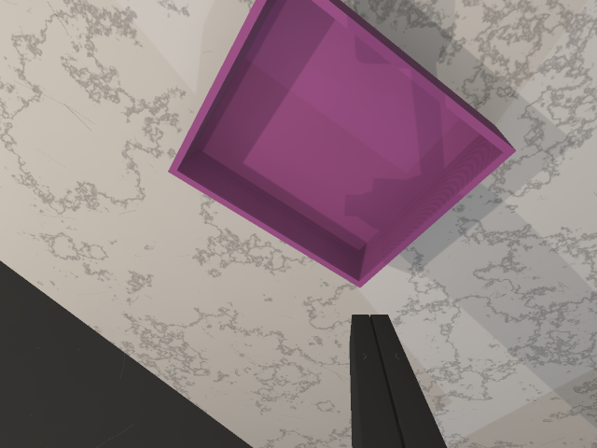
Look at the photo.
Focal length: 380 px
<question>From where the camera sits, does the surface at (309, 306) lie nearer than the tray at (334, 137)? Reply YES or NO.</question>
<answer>NO</answer>
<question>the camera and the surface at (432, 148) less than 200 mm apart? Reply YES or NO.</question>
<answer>NO</answer>
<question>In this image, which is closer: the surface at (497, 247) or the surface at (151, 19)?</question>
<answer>The surface at (151, 19)</answer>
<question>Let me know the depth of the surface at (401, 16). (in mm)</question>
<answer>Around 224 mm</answer>
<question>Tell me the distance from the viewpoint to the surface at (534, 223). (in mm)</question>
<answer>Around 289 mm</answer>
